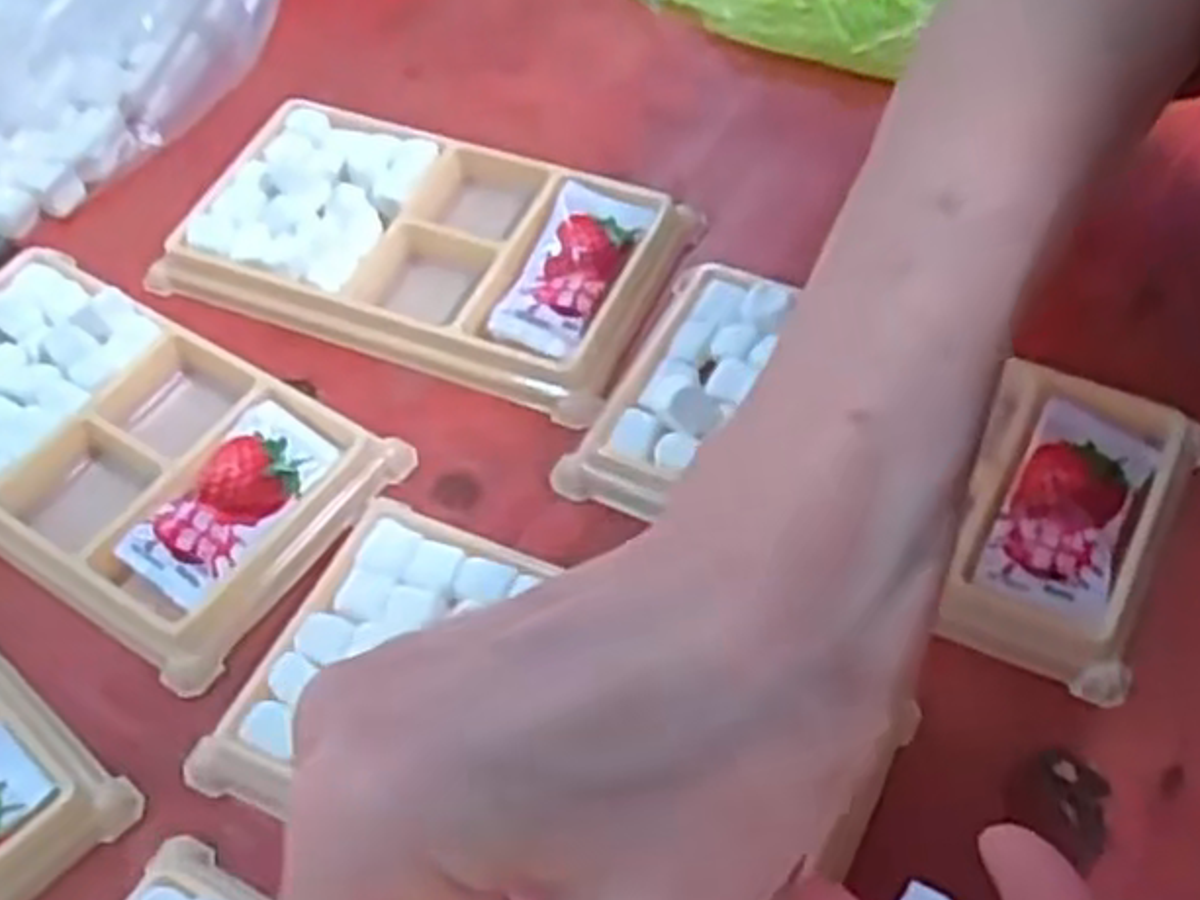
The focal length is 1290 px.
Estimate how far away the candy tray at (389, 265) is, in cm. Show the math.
Endpoints: (214, 182), (645, 325)
Actual size ≈ 12.5 cm
Apparent size = sqrt((645 - 214)^2 + (325 - 182)^2) = 454 px
Depth = focal length * actual size / apparent size = 1290 * 12.5 / 454 = 35.5 cm
